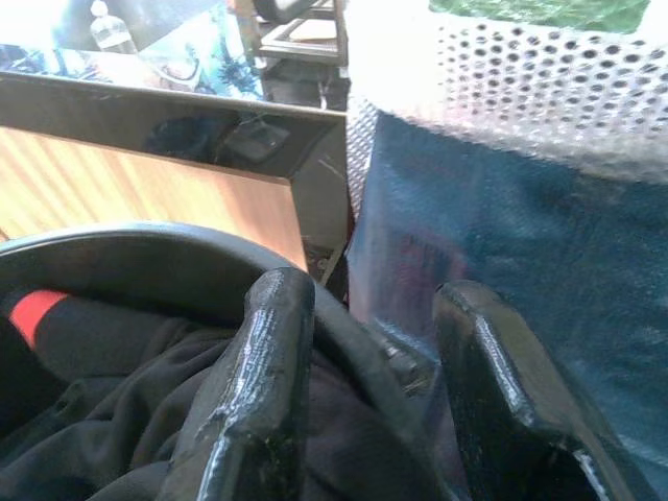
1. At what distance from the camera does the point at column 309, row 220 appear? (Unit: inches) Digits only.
20.7
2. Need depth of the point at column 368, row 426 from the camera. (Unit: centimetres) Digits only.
10.2
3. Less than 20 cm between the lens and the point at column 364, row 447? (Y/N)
Y.
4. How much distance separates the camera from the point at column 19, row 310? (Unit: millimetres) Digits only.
199
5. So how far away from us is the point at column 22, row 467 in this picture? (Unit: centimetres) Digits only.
15.4
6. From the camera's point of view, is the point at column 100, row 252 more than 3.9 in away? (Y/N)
Y.
